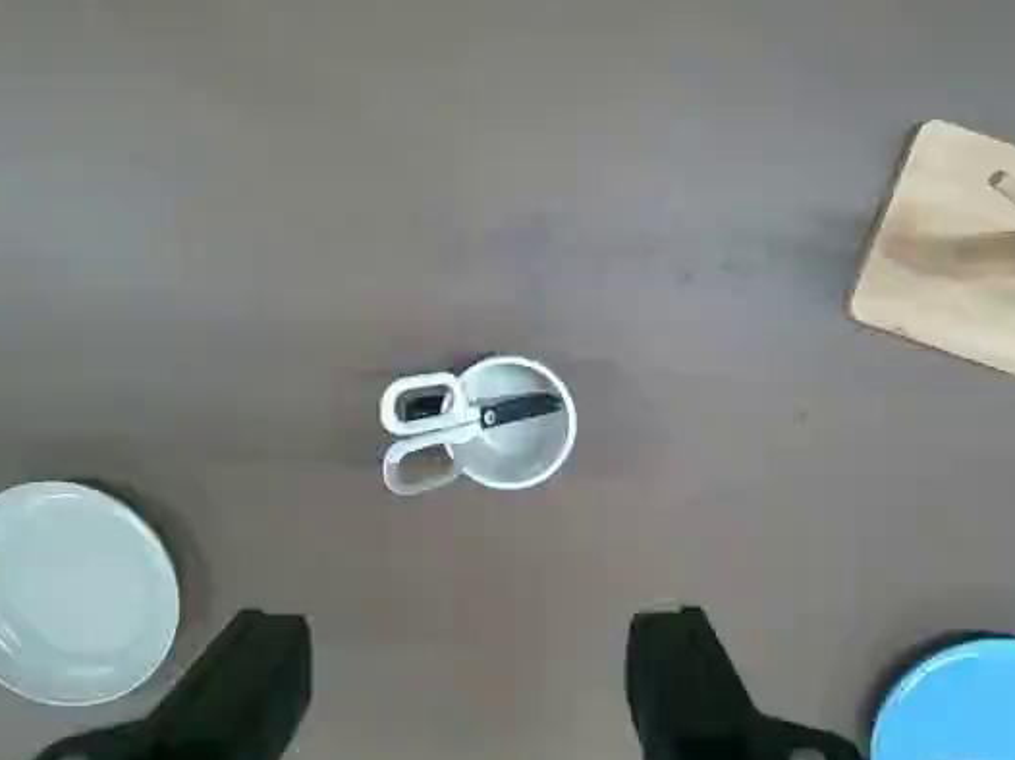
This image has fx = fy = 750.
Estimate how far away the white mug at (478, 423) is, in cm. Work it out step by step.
Actual size ≈ 9.1 cm
Edge pixels: (475, 362), (481, 482)
Apparent size = √((481 − 475)² + (482 − 362)²) = 120 px
Distance from the camera = focal length × actual size / apparent size = 750 × 9.1 / 120 = 56.9 cm
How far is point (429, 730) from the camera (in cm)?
65.4
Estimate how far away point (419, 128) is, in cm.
58.3
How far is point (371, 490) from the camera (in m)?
0.625
